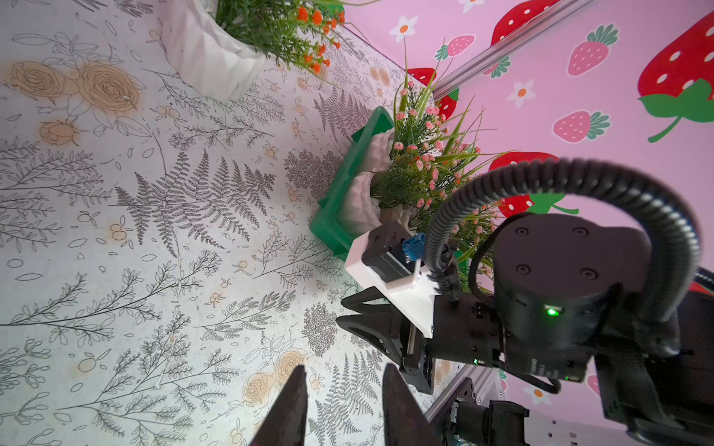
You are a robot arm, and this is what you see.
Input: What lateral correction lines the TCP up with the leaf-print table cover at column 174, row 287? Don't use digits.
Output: Left by sixteen centimetres.
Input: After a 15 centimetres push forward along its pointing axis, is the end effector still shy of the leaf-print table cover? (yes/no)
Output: No.
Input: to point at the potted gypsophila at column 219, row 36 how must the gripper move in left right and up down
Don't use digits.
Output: Left by eleven centimetres, up by thirteen centimetres.
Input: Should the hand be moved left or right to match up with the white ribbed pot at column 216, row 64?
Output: Left.
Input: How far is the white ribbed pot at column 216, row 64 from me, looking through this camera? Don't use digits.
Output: Twenty-four centimetres.
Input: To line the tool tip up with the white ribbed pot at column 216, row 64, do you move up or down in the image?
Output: Up.
